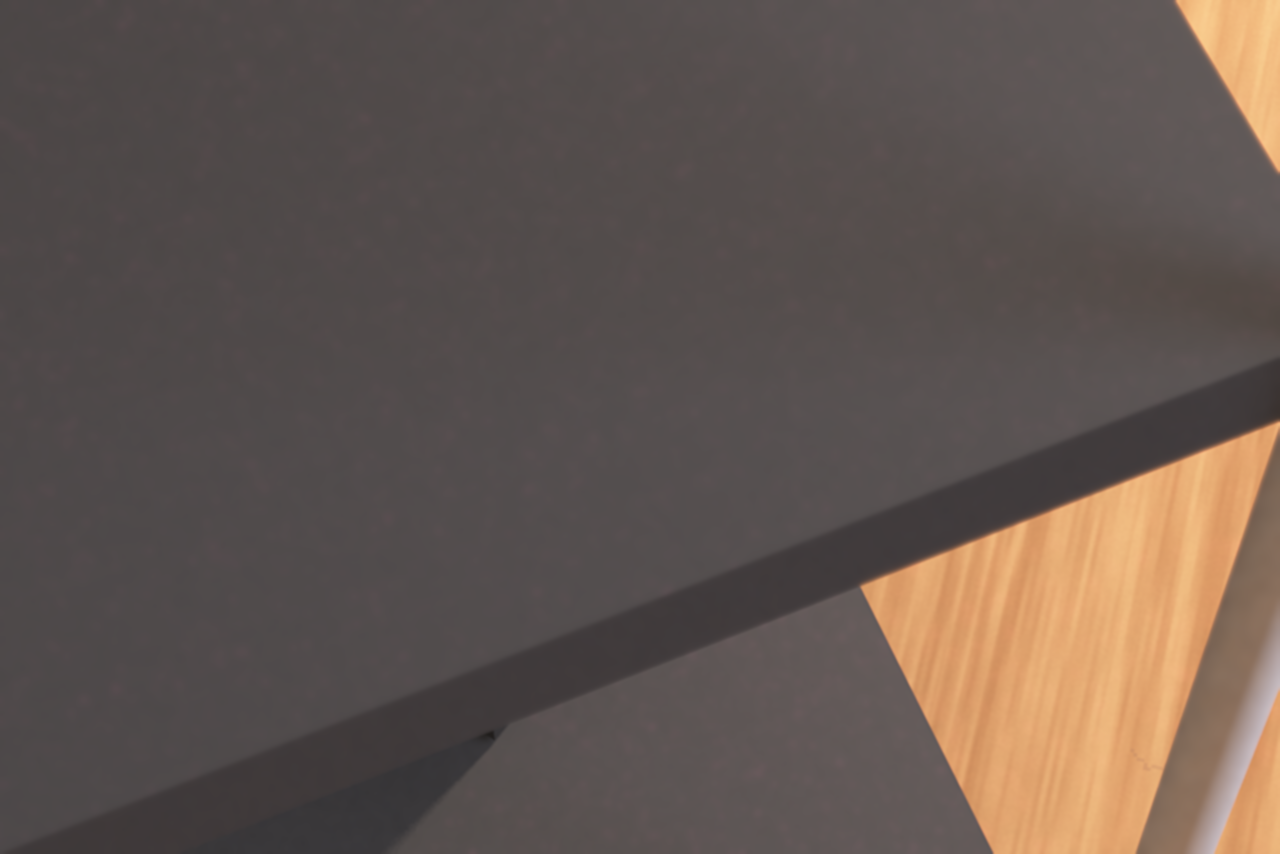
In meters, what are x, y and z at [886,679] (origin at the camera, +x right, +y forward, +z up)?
(0.041, 0.564, -0.042)

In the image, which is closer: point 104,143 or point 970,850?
point 104,143

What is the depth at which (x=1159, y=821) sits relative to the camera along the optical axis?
436 millimetres

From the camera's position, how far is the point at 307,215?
33.3 cm

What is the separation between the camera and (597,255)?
330 millimetres

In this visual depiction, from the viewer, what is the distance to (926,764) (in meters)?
0.557

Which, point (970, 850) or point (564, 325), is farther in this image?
point (970, 850)

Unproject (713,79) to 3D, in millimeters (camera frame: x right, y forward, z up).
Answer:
(7, 339, 34)

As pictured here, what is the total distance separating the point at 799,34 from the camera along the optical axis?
0.342 m

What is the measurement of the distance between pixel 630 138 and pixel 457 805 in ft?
0.780

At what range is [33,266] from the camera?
13.00 inches

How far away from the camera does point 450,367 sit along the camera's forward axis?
1.065ft

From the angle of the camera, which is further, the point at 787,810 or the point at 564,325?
the point at 787,810

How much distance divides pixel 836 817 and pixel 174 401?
25.1cm

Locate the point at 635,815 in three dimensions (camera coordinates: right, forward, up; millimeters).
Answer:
(-1, 554, -63)

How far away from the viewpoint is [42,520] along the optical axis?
31.7cm

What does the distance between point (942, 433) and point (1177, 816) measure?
0.413 feet

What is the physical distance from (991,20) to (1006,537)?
259 millimetres

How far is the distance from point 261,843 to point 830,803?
0.092 m

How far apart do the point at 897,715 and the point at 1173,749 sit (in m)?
0.143

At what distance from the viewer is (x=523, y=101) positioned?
0.338 meters
